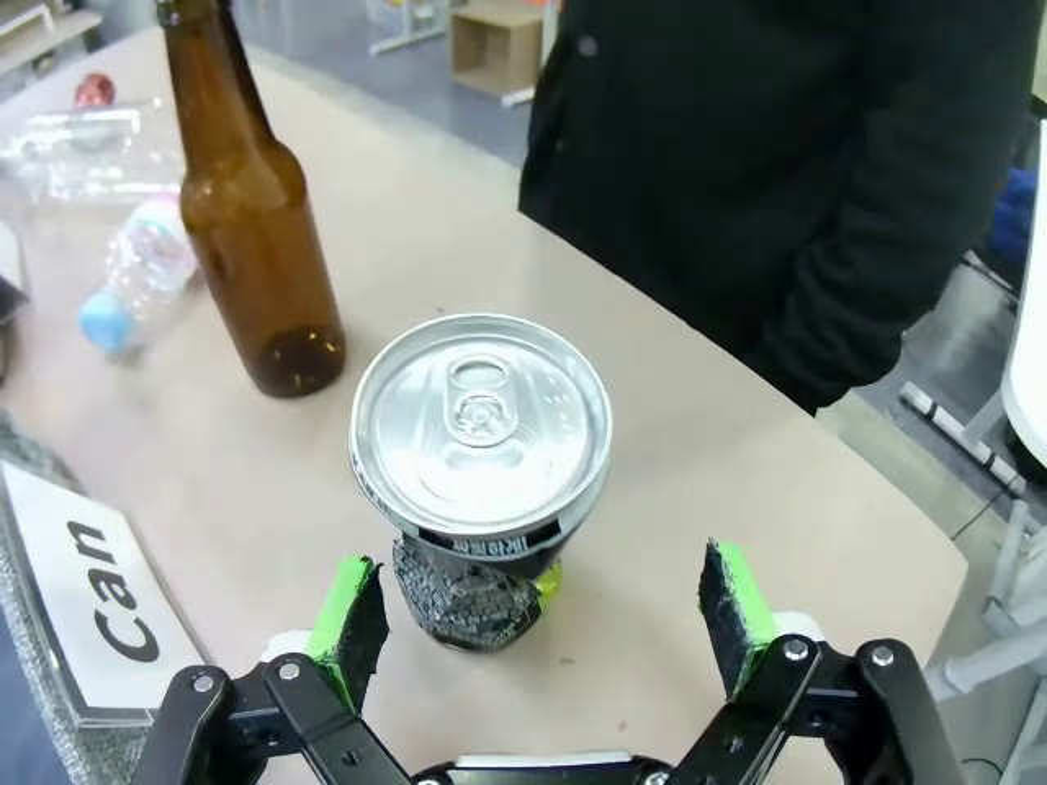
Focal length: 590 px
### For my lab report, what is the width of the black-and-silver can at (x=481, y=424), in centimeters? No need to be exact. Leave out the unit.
5

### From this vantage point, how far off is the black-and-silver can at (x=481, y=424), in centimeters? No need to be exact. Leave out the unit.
12

